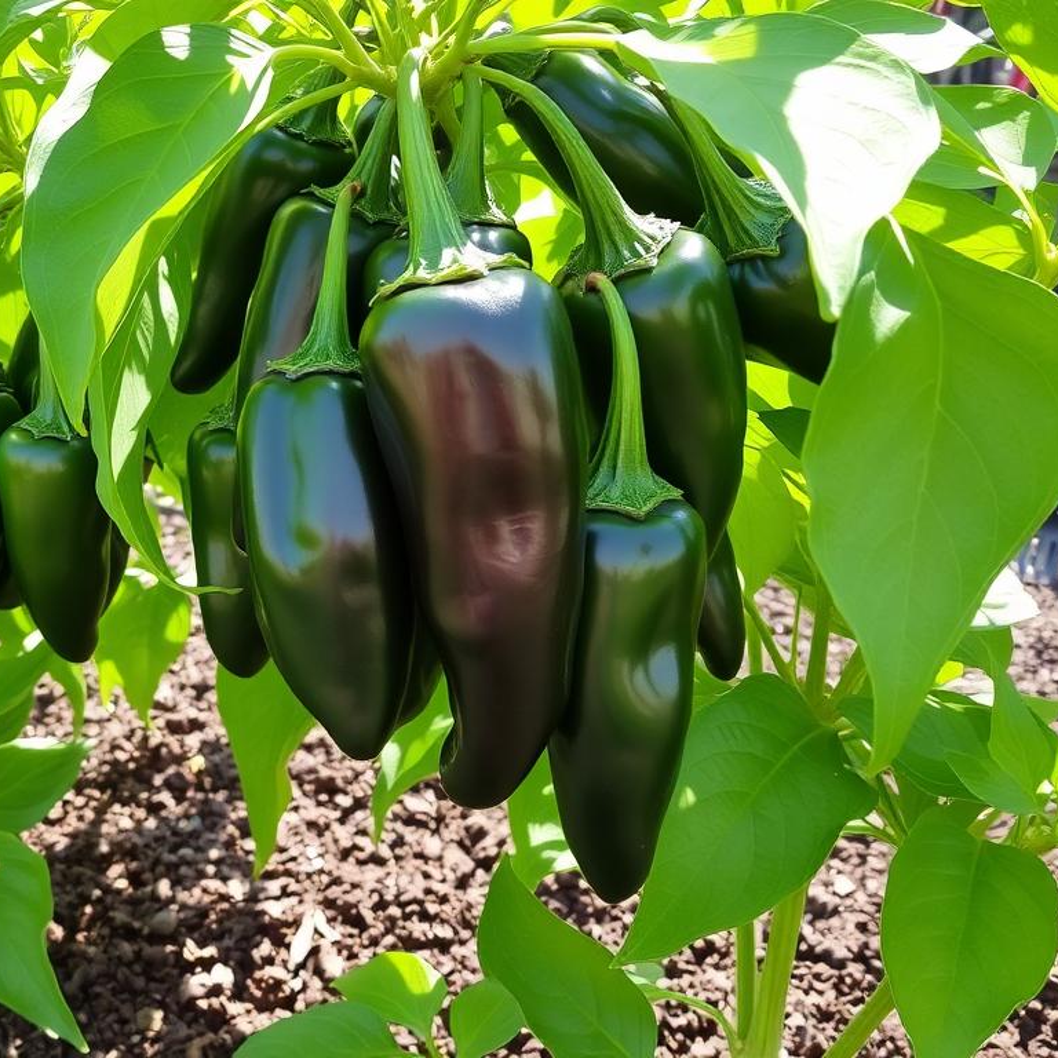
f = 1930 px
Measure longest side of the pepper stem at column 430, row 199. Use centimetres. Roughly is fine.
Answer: 5 centimeters
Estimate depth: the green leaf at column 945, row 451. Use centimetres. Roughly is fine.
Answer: 36 centimeters
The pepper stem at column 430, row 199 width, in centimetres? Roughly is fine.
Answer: 1 centimeter
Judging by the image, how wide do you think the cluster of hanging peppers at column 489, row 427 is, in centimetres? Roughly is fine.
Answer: 14 centimeters
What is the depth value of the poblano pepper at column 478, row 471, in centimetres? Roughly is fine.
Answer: 40 centimeters
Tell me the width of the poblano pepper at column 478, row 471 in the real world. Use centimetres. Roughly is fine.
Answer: 4 centimeters
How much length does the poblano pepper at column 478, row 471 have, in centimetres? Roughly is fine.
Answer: 16 centimeters
